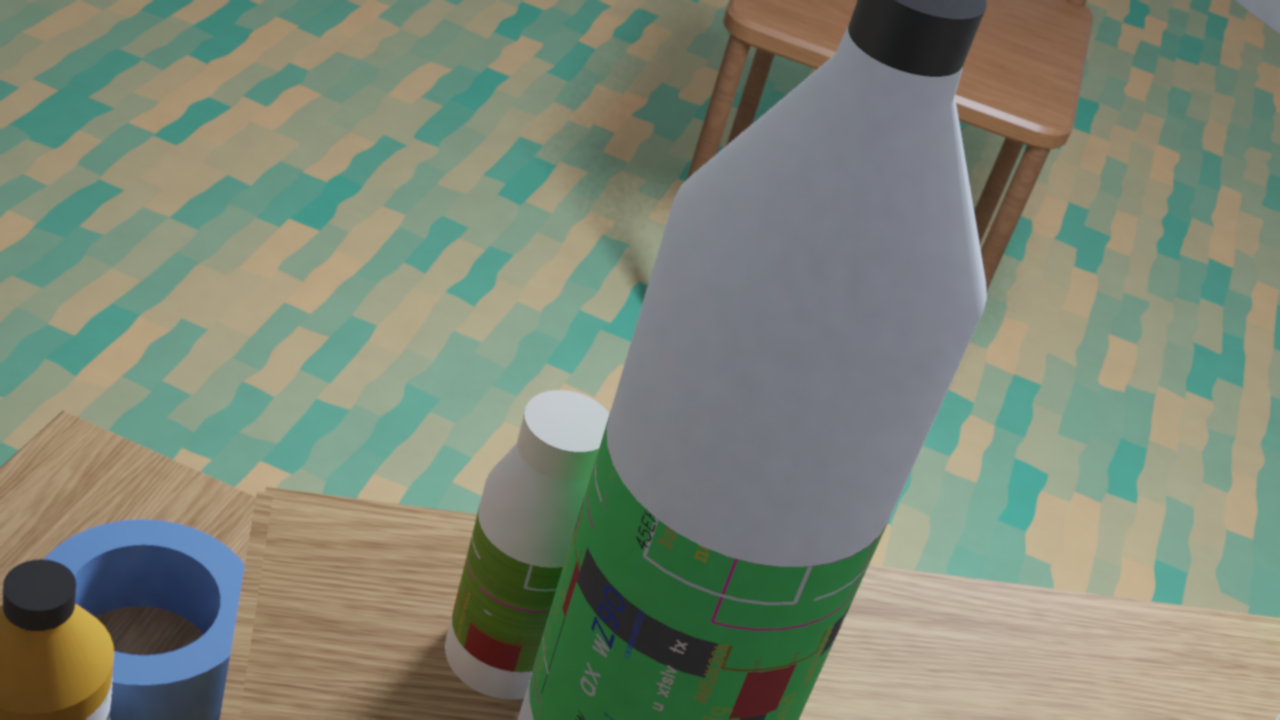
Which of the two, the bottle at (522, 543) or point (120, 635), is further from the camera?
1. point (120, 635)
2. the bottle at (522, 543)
1
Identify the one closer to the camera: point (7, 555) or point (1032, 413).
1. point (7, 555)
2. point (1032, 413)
1
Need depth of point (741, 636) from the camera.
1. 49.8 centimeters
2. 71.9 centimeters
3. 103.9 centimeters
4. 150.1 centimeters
1
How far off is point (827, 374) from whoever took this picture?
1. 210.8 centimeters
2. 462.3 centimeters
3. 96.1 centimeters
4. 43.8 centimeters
4
